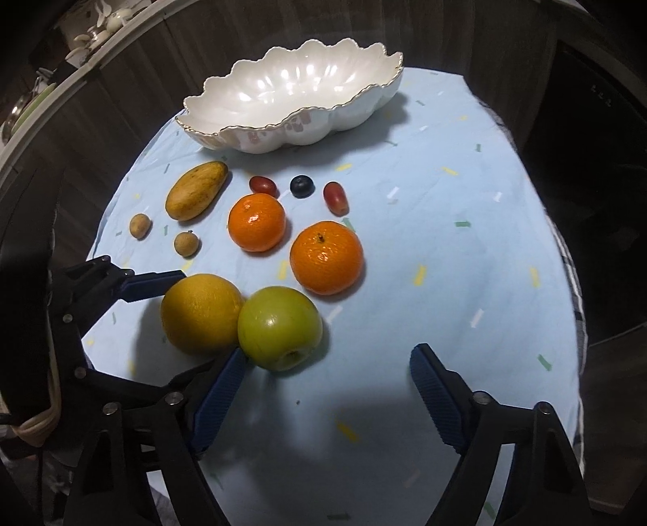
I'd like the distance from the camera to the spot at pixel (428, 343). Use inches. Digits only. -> 5.7
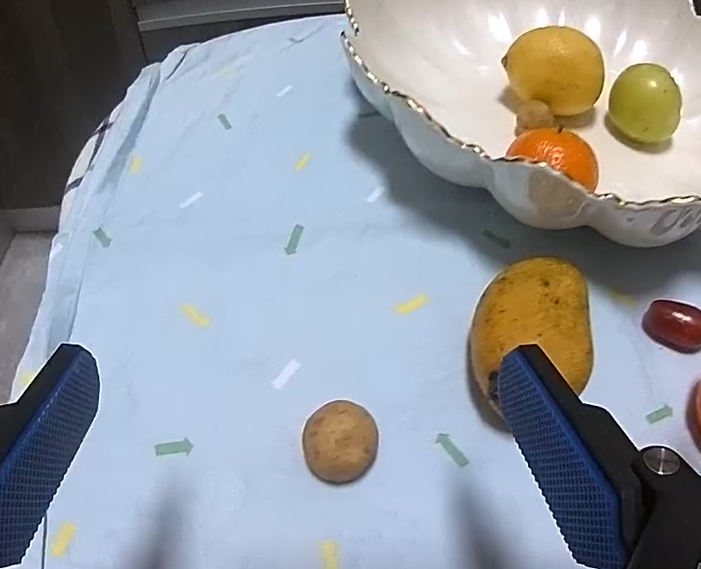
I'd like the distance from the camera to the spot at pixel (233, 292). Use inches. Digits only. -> 9.3
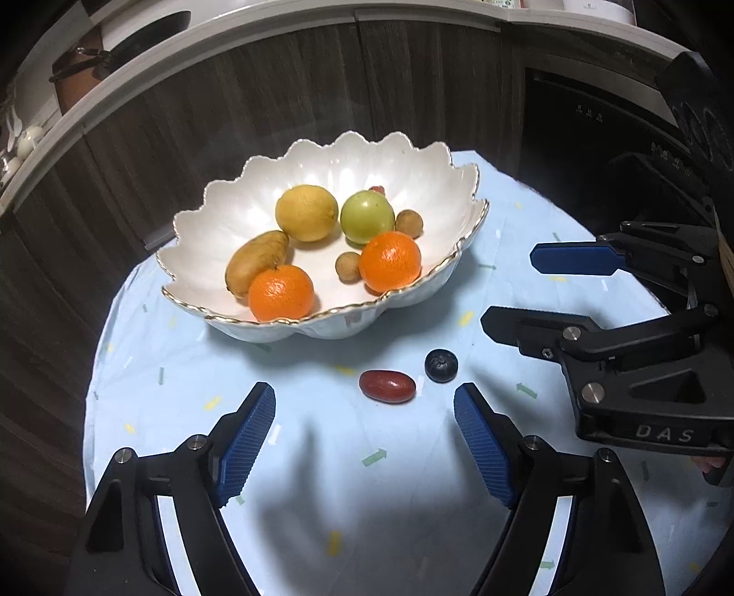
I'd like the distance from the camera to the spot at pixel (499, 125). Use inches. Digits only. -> 22.1
